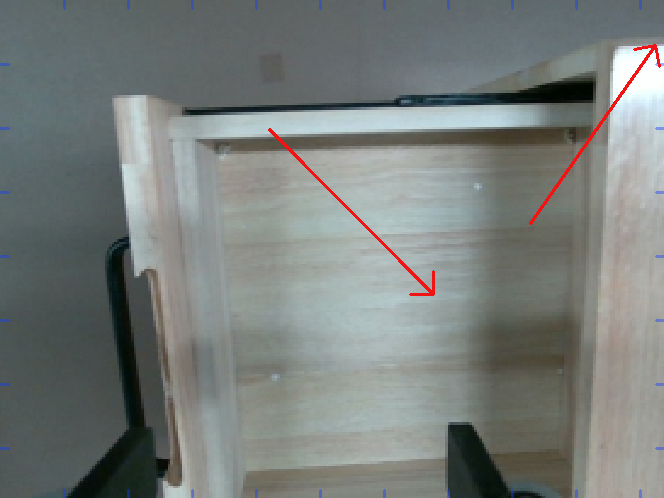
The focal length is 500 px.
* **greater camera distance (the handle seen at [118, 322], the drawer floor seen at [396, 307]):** The drawer floor
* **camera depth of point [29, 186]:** 55.4 cm
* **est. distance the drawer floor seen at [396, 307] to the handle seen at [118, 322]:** 19.5 cm
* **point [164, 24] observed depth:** 52.6 cm
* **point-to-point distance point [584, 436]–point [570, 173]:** 18.5 cm
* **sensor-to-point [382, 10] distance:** 53.2 cm
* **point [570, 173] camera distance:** 36.2 cm
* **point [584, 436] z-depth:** 27.8 cm
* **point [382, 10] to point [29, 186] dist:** 43.4 cm
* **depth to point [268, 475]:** 39.1 cm
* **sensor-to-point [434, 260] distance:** 37.1 cm
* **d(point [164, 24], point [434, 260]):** 38.6 cm
